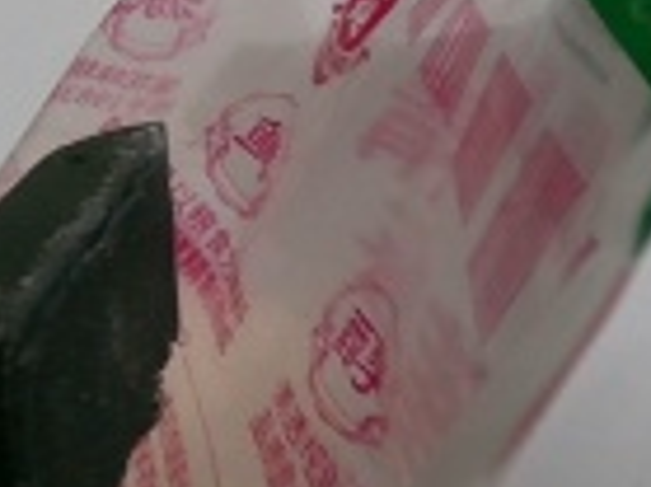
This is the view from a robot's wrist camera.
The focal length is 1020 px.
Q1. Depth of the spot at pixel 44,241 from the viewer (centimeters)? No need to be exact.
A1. Approximately 8 cm.

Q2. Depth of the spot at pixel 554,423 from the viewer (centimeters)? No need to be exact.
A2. Approximately 23 cm.

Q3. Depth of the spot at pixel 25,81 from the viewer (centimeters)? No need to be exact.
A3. Approximately 32 cm.

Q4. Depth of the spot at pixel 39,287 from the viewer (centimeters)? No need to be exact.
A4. Approximately 7 cm.

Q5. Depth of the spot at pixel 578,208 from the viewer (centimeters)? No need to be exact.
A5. Approximately 15 cm.

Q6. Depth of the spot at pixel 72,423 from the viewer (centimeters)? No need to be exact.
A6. Approximately 8 cm.

